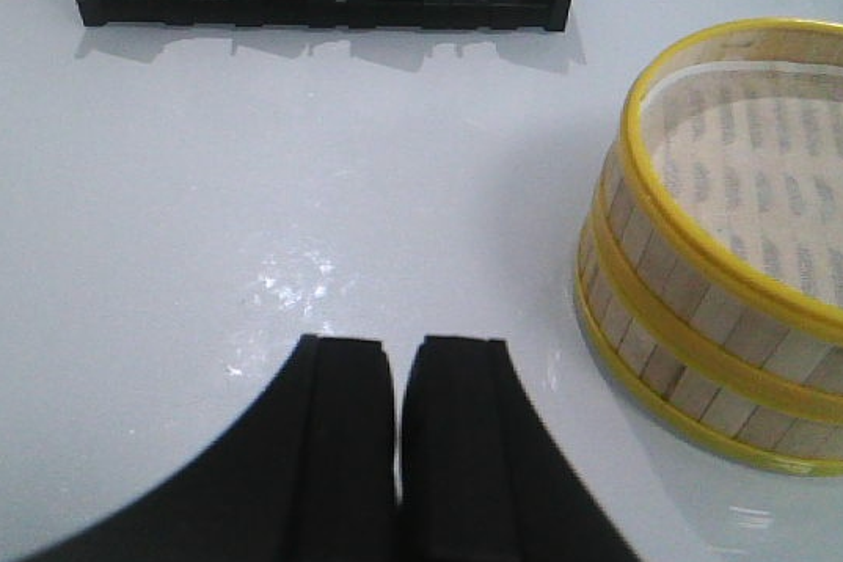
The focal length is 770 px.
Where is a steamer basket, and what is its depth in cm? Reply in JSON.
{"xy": [784, 360], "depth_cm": 33.9}
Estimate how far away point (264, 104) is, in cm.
58.5
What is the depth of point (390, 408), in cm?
9.7
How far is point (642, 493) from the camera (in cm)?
39.3
